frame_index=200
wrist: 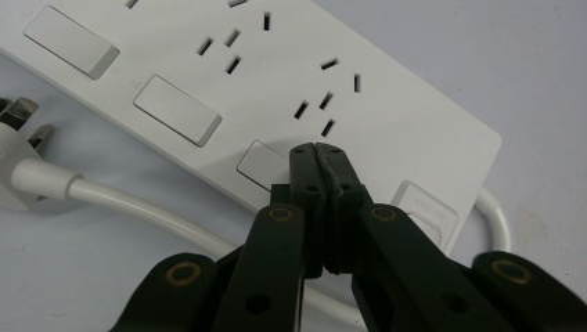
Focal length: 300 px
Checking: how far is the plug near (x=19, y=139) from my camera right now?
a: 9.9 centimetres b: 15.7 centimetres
a
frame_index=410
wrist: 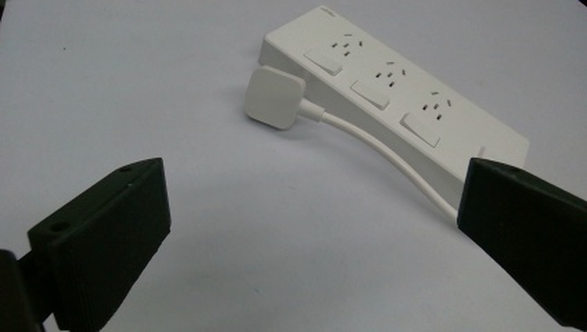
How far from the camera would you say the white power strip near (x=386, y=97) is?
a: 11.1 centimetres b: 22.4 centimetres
b
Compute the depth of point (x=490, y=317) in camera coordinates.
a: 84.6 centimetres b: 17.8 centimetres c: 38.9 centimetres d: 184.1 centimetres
b
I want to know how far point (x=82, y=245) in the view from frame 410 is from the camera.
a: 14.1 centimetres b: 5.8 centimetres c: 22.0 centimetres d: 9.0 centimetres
b
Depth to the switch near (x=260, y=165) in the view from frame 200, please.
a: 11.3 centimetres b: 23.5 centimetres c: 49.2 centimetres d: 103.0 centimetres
a
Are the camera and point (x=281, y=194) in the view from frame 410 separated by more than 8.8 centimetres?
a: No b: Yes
b
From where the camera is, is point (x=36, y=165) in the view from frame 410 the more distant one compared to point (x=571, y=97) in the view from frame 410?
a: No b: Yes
a
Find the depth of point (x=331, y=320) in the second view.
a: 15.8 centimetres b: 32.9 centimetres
a
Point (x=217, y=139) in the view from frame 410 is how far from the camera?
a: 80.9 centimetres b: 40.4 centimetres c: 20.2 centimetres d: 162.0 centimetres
c
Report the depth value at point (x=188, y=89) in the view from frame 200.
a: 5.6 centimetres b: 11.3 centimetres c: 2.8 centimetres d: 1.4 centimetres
b
